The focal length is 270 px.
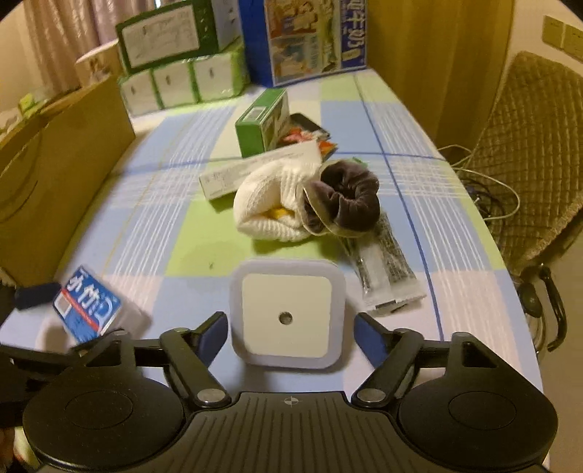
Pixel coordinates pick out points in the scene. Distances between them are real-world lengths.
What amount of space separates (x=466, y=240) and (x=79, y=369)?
0.29 meters

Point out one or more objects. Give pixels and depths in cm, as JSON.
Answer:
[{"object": "floss box", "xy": [87, 304], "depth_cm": 16.5}]

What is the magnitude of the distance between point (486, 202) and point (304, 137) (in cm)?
67.3

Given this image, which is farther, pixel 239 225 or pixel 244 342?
pixel 239 225

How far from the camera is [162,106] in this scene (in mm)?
457

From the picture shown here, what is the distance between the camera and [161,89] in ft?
1.40

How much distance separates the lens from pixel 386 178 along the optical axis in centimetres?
28.3

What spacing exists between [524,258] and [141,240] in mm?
761

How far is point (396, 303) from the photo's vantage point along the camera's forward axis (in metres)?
0.19

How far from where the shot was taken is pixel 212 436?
0.04 m

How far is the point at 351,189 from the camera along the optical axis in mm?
191

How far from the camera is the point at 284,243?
0.765 feet

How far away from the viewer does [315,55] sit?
455 mm

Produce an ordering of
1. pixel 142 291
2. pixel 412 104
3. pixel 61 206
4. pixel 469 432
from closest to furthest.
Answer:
pixel 469 432
pixel 142 291
pixel 61 206
pixel 412 104

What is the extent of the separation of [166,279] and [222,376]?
0.10m

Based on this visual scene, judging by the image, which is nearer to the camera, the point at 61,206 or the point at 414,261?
the point at 414,261

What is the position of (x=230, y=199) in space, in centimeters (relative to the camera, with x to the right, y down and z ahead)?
(-6.3, -5.4, 27.4)

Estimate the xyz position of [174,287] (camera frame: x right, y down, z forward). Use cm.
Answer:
(-9.8, 3.1, 21.2)
